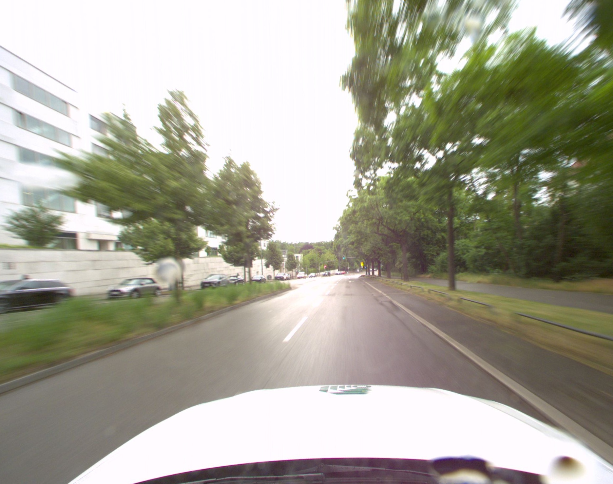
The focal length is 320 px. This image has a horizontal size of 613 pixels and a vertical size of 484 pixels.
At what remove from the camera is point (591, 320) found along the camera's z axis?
589 cm

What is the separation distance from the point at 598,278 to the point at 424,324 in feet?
32.6

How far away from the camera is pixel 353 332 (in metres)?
7.23

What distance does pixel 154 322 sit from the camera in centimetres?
858

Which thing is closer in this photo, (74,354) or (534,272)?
(74,354)

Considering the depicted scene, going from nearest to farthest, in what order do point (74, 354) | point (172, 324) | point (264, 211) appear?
point (74, 354) → point (172, 324) → point (264, 211)

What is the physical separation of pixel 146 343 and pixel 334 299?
9.68 m

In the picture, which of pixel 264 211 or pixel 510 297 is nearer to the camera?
pixel 510 297

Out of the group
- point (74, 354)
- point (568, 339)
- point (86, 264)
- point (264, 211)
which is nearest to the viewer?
point (568, 339)

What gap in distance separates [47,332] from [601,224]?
675 inches

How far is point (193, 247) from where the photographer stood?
2828cm

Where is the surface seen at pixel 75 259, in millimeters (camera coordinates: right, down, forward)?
(-18097, 1480, 27416)

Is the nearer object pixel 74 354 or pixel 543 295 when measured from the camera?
pixel 74 354

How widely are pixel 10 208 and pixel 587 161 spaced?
36.2m

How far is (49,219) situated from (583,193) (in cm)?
3284

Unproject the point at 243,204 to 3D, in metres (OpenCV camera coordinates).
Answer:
(-2.40, -1.44, 13.00)

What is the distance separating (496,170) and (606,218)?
841 cm

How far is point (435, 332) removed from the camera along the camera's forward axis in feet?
21.9

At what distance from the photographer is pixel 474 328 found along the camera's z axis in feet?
22.4

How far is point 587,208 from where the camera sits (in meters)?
11.7

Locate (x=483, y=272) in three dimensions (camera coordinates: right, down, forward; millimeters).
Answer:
(13375, 2274, 22508)

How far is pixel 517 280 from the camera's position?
54.9 feet

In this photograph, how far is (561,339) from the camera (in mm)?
4861
